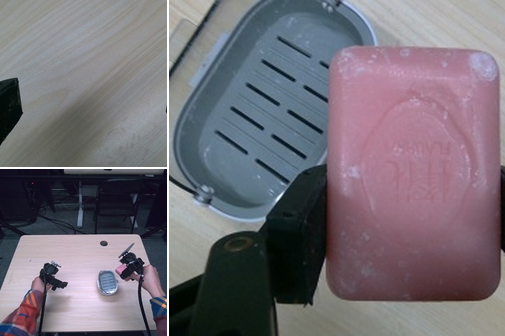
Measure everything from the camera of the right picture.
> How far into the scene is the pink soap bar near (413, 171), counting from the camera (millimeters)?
81 millimeters from the camera.
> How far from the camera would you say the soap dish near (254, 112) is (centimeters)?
Roughly 19.0 centimeters from the viewpoint.
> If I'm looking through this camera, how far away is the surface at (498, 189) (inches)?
The surface at (498, 189) sits about 3.2 inches away.
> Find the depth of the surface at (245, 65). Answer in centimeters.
The surface at (245, 65) sits about 19.2 centimeters away.
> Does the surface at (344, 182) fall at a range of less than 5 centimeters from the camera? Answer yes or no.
No
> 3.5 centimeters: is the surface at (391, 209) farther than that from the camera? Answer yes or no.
Yes
